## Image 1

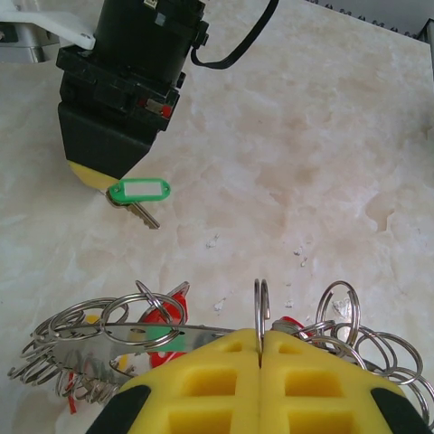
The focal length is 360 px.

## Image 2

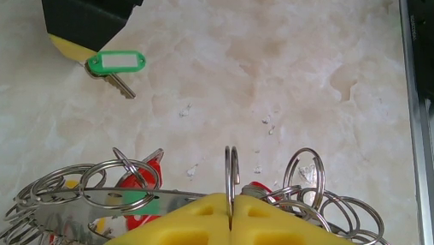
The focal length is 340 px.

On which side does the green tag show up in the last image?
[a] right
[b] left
b
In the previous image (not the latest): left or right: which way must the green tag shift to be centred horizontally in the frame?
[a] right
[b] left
a
